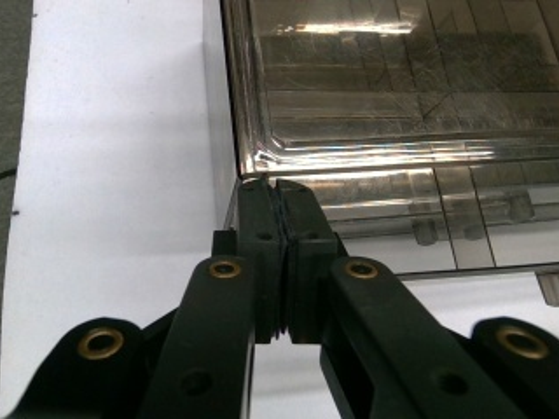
- Find the distance between the surface at [67, 41] and the camera. A rough figure will do. Tell me briefly.
- Looks like 22 cm.
- Need depth of the surface at [310, 168] from the camera. A rough figure will do. Tell me briefly.
- The depth is 9 cm.
- What's the range from the camera to the surface at [507, 144]? A rough figure will do. Tell me briefly.
- I'd say 12 cm.
- I want to know how far the surface at [144, 271] is from the camera. A rough figure will do. Tell me briefly.
- 19 cm or so.
- Estimate depth: the surface at [540, 313]. A rough figure will do. Tell me briefly.
- Roughly 22 cm from the viewpoint.
